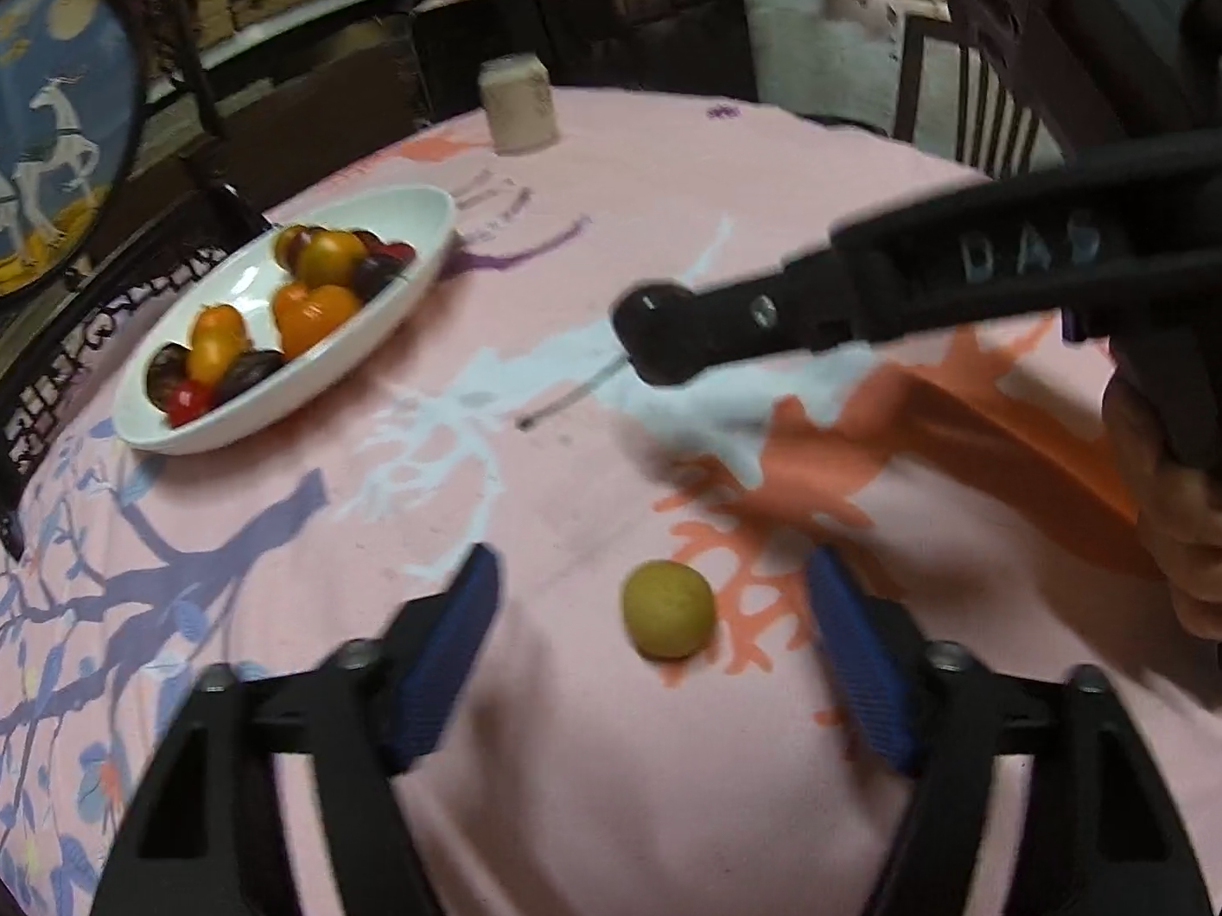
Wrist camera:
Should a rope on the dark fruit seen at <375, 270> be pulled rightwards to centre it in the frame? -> Yes
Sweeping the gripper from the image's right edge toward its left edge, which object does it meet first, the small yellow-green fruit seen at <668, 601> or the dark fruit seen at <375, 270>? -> The small yellow-green fruit
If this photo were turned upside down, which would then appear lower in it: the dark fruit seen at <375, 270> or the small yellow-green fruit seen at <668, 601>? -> The dark fruit
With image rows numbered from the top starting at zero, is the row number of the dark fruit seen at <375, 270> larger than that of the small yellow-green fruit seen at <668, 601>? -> No
